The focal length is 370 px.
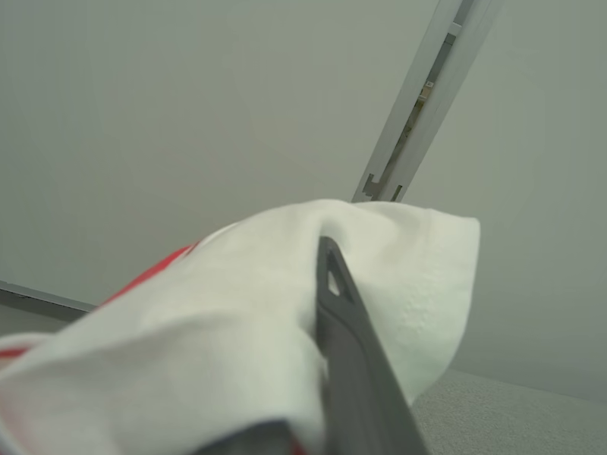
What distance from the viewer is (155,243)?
67.8 cm

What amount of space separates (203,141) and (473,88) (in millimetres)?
434

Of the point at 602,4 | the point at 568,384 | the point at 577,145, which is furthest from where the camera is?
the point at 568,384

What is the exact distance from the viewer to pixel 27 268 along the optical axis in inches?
27.05

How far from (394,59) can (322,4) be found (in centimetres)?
13.2

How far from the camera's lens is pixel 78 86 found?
1.855ft

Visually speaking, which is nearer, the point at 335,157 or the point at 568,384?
the point at 335,157

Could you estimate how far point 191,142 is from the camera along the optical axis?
0.608 m

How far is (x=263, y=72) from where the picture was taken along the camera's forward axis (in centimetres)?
56.9

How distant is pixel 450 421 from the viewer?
387 mm

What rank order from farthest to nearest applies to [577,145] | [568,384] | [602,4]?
[568,384] → [577,145] → [602,4]

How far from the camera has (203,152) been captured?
615 millimetres

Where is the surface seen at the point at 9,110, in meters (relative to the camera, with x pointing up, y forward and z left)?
(0.186, 0.573, 0.465)

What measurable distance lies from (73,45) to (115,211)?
10.36 inches

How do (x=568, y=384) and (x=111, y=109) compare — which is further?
(x=568, y=384)

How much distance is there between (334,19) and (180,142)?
0.984 feet

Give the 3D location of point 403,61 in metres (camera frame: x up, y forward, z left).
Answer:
(0.251, 0.569, -0.151)

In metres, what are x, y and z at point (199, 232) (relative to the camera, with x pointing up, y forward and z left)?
(-0.009, 0.669, 0.189)

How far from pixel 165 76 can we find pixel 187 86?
35 mm

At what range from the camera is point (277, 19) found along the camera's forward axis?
21.22 inches

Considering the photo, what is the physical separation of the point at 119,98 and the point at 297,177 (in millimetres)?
305

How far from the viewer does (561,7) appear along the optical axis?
0.533 m
